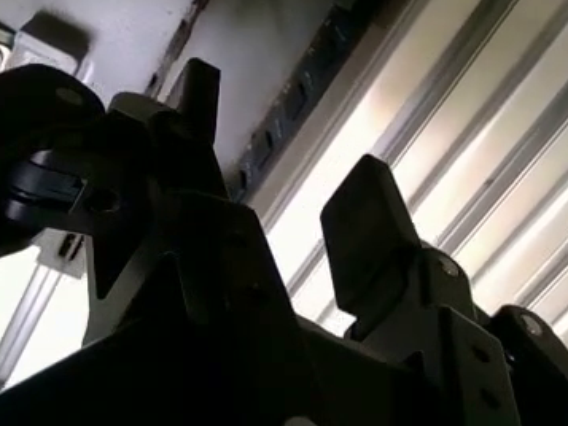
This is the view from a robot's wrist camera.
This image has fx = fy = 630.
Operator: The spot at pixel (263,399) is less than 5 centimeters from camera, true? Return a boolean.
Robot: False
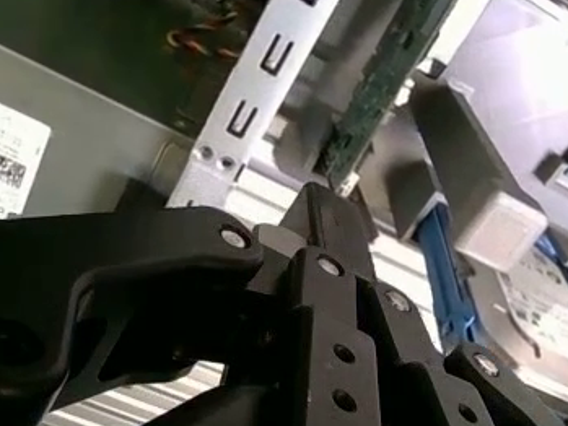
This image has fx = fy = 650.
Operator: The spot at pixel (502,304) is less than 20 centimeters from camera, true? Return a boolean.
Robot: False
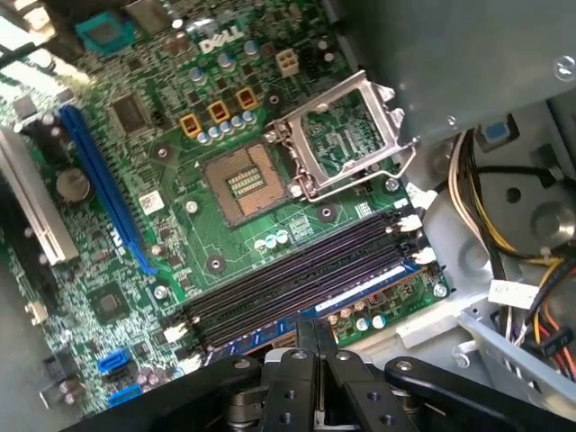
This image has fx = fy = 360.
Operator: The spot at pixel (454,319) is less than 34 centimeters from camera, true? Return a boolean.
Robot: True
